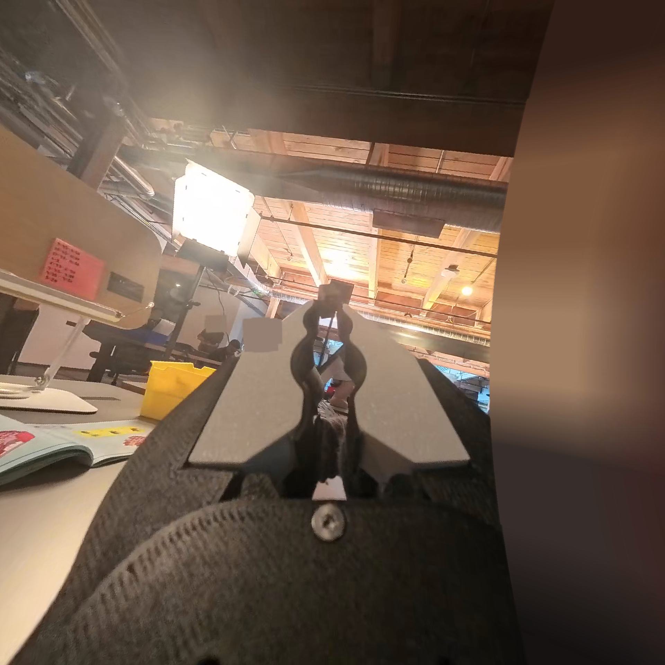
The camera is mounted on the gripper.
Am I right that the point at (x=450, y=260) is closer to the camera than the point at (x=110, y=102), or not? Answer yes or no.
No

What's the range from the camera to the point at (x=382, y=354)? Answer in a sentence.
The distance between the lens and the point at (x=382, y=354) is 0.10 m.

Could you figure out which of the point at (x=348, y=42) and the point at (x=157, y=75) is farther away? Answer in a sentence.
Of the point at (x=348, y=42) and the point at (x=157, y=75), the camera is farther from the point at (x=157, y=75).

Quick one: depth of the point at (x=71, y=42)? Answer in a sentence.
From the viewpoint of this photo, the point at (x=71, y=42) is 2.33 m away.

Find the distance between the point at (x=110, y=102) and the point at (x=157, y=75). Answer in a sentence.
The point at (x=157, y=75) lies at a distance from the point at (x=110, y=102) of about 0.50 m.

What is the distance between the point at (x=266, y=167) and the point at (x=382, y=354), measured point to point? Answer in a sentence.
In the real scene, the point at (x=266, y=167) and the point at (x=382, y=354) are separated by 3.13 m, point to point.

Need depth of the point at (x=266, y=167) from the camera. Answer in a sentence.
The point at (x=266, y=167) appears at a camera distance of 2.70 m.

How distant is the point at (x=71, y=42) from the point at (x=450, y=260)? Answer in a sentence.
The real-world distance between the point at (x=450, y=260) and the point at (x=71, y=42) is approximately 4.59 m.

